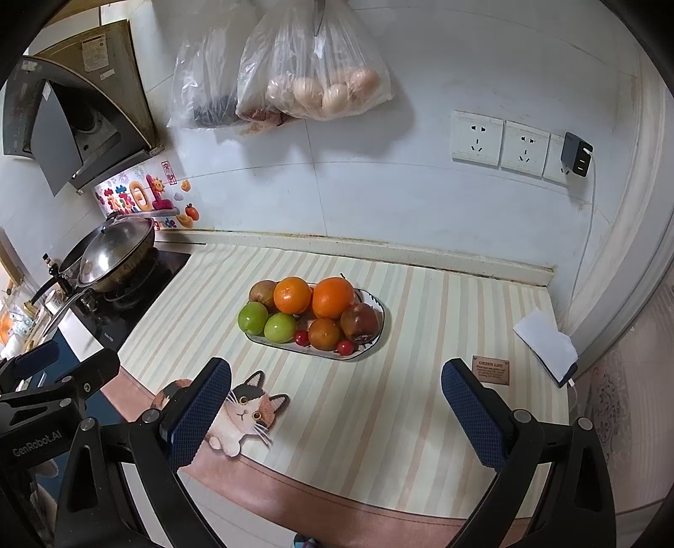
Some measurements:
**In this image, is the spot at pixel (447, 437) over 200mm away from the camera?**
yes

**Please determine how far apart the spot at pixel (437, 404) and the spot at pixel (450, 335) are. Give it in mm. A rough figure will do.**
Estimated: 138mm.

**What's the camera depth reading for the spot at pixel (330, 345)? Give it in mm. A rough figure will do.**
Maybe 422mm.

